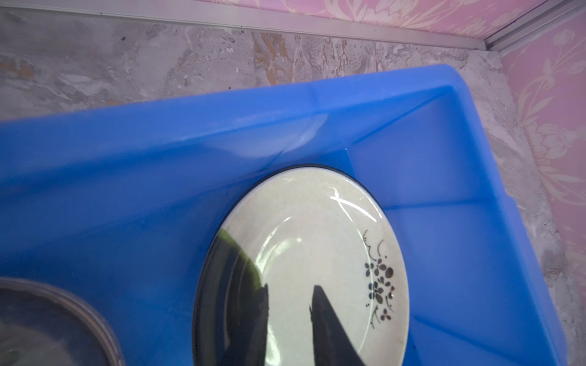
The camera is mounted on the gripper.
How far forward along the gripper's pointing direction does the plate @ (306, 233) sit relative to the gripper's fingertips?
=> about 54 mm
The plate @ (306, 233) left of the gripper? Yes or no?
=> no
